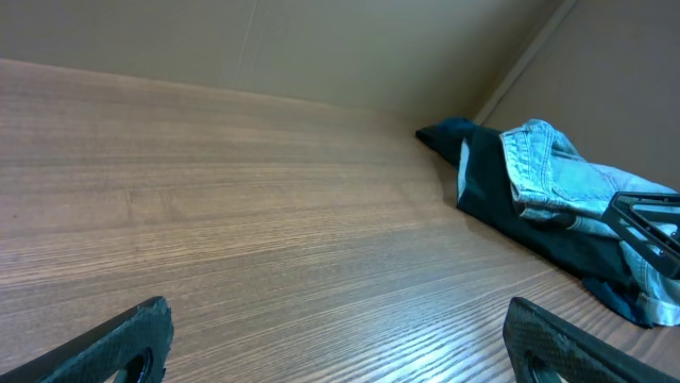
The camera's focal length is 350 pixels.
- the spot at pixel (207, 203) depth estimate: 0.37 m
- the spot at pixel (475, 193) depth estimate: 0.57 m
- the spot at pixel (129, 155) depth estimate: 0.38 m
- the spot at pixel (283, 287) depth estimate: 0.32 m
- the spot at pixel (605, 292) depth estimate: 0.51 m
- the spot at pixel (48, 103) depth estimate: 0.40 m
